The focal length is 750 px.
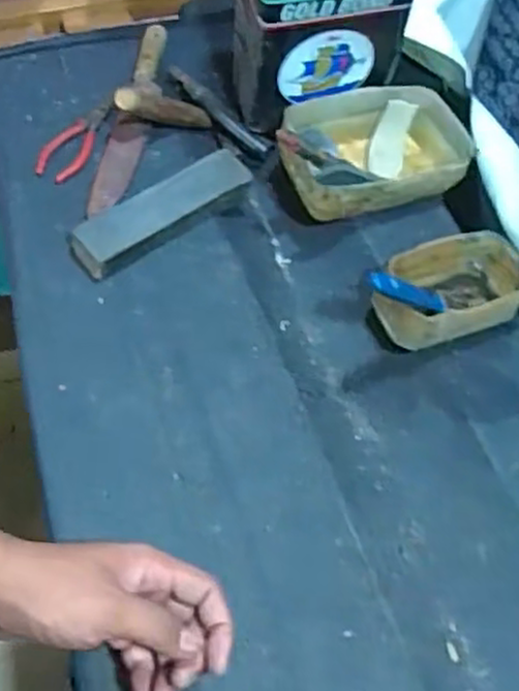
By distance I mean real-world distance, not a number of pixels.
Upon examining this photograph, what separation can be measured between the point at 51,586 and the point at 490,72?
80.1cm

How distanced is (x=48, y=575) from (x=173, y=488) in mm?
206

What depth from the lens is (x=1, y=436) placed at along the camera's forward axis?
5.346 feet

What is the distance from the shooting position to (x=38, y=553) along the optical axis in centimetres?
45.3

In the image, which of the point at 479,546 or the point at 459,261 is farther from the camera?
the point at 459,261

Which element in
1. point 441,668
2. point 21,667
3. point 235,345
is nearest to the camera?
point 441,668

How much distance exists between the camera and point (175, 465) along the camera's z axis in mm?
648

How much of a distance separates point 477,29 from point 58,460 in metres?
0.72

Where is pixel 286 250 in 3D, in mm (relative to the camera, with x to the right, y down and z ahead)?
(28, -106, 824)

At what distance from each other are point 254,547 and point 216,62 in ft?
1.98

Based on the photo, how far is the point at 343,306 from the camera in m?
0.78

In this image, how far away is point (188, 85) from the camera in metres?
0.88

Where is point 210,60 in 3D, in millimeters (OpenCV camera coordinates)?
(-62, -369, 929)

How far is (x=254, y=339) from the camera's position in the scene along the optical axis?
714 millimetres

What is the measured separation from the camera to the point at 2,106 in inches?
31.95

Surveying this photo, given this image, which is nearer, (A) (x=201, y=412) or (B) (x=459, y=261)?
(A) (x=201, y=412)

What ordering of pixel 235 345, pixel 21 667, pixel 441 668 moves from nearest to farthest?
pixel 441 668 < pixel 235 345 < pixel 21 667

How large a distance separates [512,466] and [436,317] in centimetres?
13.5

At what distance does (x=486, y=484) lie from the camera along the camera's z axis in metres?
0.70

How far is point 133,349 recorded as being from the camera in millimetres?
690

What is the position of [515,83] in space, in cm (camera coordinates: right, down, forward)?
(31.5, -32.8, 93.8)

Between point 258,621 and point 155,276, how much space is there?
0.31 metres
